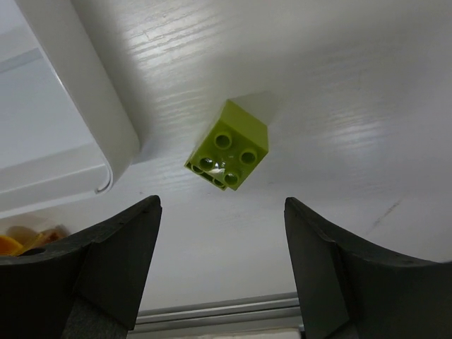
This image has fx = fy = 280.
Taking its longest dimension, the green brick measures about 4.9 cm.
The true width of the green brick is 3.1 cm.
